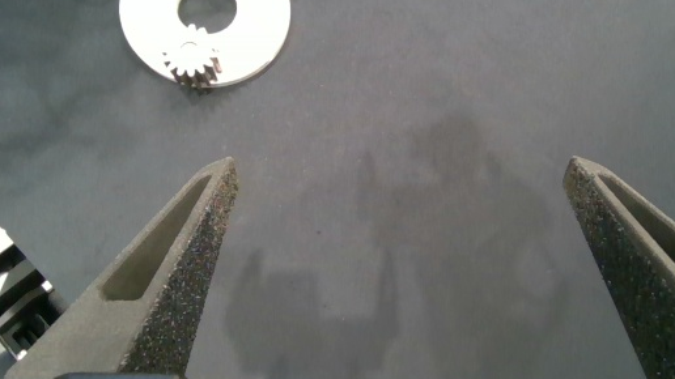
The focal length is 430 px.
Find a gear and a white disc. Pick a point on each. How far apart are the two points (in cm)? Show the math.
Gear: pixel (191, 60), depth ~ 33.4 cm
White disc: pixel (249, 34), depth ~ 35.7 cm
Difference across the image ~ 4.9 cm
Depth difference = 35.7 - 33.4 = 2.3 cm
Total distance = sqrt(difference across the image**2 + depth difference**2) = sqrt(4.9**2 + 2.3**2) = 5.4 cm
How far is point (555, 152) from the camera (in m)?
0.383
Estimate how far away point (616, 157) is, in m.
0.391
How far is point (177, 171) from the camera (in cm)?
33.7
